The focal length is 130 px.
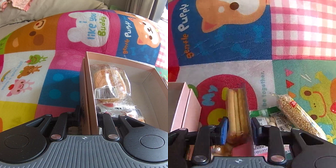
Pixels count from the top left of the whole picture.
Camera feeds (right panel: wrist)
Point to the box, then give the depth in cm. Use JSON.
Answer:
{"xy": [177, 107], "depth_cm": 12.8}

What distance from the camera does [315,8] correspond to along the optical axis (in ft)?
0.670

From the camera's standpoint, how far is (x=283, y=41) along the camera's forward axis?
0.769ft

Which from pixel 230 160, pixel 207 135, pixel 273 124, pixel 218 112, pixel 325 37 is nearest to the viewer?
pixel 230 160

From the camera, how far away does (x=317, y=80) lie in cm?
22.9

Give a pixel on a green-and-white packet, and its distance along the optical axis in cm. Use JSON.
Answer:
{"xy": [265, 112], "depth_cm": 20.0}

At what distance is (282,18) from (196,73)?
7.78 inches

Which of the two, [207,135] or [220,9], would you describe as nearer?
[207,135]

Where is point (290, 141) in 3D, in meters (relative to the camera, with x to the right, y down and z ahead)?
(0.028, 0.040, 0.084)

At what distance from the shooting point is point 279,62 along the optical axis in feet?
0.816

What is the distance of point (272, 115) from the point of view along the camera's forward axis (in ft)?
0.627

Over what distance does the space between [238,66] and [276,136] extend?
0.189 metres

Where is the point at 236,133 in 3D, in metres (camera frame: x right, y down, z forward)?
(-0.017, 0.055, 0.137)

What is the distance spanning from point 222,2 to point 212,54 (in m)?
0.105

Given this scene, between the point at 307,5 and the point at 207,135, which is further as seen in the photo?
the point at 307,5

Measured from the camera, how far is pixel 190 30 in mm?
224

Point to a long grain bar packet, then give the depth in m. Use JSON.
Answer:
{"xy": [297, 116], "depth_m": 0.168}

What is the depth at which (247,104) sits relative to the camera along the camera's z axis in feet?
0.518

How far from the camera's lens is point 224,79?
24.1 centimetres

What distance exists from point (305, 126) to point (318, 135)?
2.3 cm
